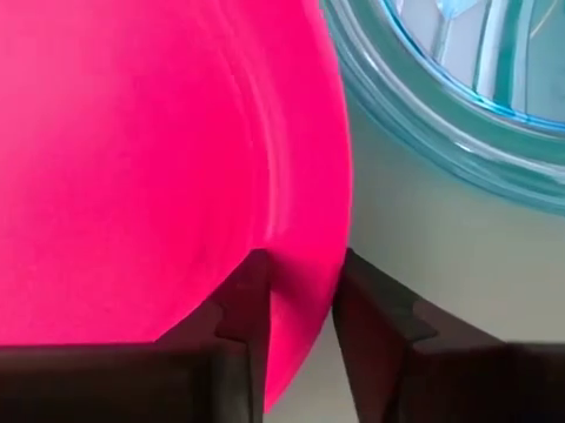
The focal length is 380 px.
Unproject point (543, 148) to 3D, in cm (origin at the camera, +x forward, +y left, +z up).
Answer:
(9.8, -6.3, 1.5)

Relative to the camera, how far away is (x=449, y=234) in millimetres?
107

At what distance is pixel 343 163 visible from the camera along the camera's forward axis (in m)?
0.092

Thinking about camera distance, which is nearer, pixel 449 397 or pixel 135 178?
pixel 449 397

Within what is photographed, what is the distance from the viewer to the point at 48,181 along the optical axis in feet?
0.378

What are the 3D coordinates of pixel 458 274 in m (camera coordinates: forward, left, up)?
(0.109, -0.048, -0.017)

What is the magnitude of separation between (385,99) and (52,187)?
0.102 m

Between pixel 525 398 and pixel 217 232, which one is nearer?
pixel 525 398

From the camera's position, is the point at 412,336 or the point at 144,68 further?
the point at 144,68

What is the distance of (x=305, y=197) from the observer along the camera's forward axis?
9.7 cm

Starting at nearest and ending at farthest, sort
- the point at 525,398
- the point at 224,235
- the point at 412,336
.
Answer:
1. the point at 525,398
2. the point at 412,336
3. the point at 224,235

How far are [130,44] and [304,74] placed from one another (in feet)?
0.173

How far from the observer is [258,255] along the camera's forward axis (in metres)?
0.100

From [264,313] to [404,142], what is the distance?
0.058 meters

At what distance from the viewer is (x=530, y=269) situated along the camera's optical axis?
0.106 meters

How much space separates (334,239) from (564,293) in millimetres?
65

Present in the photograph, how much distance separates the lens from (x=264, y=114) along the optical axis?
0.101 metres

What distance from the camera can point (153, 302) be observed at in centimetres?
11.9

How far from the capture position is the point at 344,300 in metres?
0.092

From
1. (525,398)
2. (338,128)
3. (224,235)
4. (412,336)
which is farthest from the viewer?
(224,235)

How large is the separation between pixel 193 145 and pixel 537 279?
101 millimetres

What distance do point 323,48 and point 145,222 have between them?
0.071m

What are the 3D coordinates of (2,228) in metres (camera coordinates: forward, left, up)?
(0.118, 0.091, -0.006)
